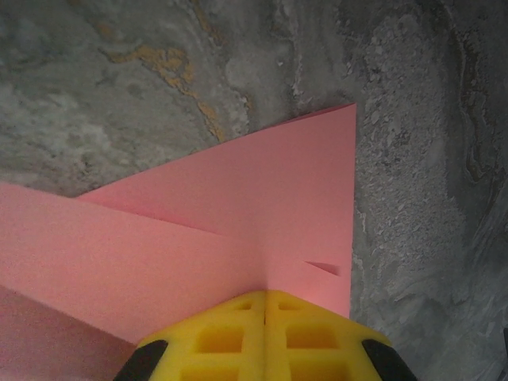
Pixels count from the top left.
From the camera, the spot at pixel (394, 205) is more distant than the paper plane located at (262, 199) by 4.3 centimeters.
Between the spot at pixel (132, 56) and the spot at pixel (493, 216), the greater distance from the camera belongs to the spot at pixel (493, 216).
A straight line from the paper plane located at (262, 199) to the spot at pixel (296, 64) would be 3.3 centimeters long.
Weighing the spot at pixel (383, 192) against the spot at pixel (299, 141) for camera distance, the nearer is the spot at pixel (299, 141).
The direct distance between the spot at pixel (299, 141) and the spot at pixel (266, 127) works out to 1.1 centimeters.
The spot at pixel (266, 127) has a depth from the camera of 7.3 centimeters.
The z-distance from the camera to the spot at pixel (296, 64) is 7.2 centimeters.
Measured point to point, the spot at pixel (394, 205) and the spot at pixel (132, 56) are 10.5 centimeters apart.
